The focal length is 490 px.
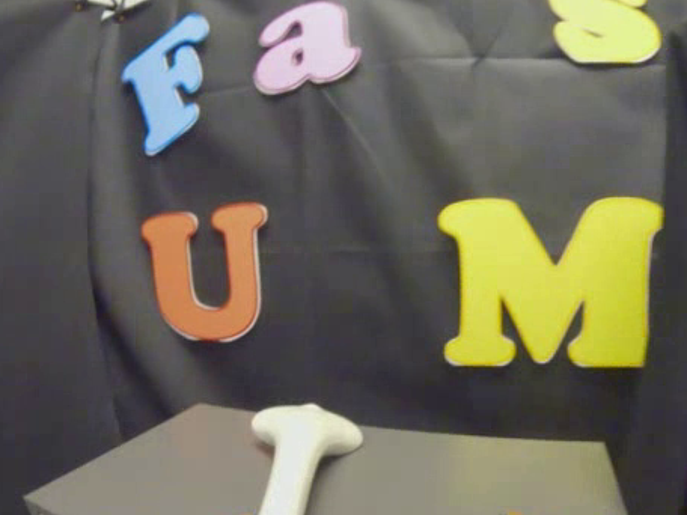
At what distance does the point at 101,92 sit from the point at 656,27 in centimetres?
122.8

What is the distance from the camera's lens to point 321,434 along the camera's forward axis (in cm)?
44.9

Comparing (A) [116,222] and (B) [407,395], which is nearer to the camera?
(B) [407,395]

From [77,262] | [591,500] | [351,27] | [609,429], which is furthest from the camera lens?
[77,262]

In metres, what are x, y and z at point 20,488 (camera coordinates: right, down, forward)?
(-0.749, 0.536, 0.776)

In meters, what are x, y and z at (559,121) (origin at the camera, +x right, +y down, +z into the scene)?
(0.341, -0.270, 0.711)

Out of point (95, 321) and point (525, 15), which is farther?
point (95, 321)

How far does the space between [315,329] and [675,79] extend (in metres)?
0.731

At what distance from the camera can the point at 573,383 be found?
708mm

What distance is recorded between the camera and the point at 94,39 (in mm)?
1067

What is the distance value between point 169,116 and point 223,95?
153 millimetres

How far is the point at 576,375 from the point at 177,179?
0.895 meters

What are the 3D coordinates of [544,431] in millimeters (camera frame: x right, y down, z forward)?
(343, 334, 727)

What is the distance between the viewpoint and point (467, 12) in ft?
2.496

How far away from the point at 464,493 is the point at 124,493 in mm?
328

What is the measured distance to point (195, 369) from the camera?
0.982 metres

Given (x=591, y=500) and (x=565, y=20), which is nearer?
(x=591, y=500)

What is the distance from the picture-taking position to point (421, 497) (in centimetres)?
37.8

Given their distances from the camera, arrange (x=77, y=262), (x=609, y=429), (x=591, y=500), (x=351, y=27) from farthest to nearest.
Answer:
(x=77, y=262), (x=351, y=27), (x=609, y=429), (x=591, y=500)

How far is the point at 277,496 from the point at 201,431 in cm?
25.1

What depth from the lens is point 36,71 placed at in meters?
0.929

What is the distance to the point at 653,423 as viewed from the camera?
309 mm

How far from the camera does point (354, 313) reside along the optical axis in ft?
2.775
